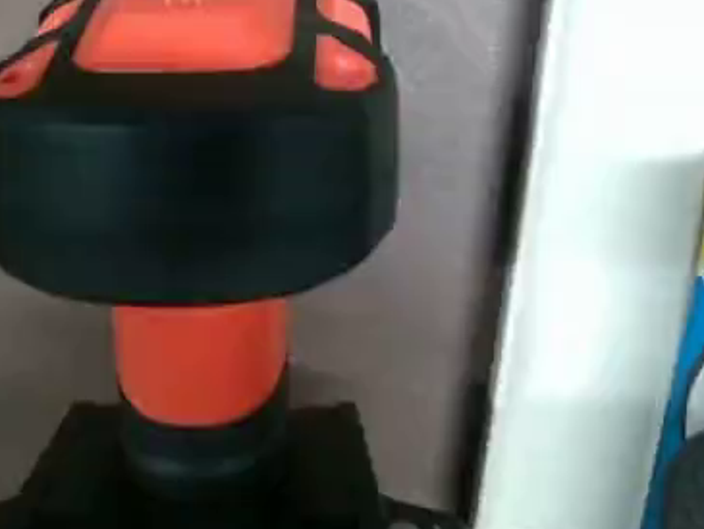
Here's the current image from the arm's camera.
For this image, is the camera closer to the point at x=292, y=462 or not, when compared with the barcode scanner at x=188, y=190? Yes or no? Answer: No
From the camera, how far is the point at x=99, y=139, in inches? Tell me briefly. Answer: From where the picture was taken, the point at x=99, y=139 is about 3.0 in away.
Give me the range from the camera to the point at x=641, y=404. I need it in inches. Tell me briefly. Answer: The distance between the lens and the point at x=641, y=404 is 8.2 in.
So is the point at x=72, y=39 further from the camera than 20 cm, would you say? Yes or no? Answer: No
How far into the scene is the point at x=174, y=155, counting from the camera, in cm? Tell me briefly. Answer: From where the picture was taken, the point at x=174, y=155 is about 7.9 cm away.
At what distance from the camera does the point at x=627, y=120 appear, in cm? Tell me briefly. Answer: Relative to the camera, the point at x=627, y=120 sits at a depth of 19.1 cm.
